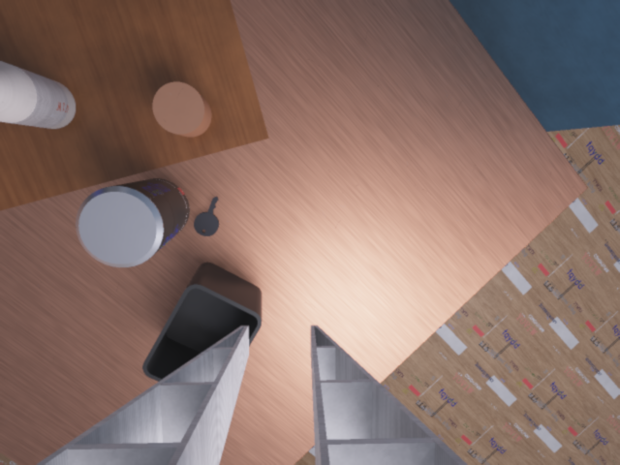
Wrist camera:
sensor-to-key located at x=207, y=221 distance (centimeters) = 42.1
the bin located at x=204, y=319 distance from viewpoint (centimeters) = 44.3
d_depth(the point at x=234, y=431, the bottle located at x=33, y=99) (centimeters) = 16.4
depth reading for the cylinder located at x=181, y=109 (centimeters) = 35.3
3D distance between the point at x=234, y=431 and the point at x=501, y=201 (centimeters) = 43.9
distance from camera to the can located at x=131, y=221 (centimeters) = 29.7
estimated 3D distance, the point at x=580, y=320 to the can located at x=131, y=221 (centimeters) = 145.0
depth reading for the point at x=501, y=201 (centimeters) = 46.3
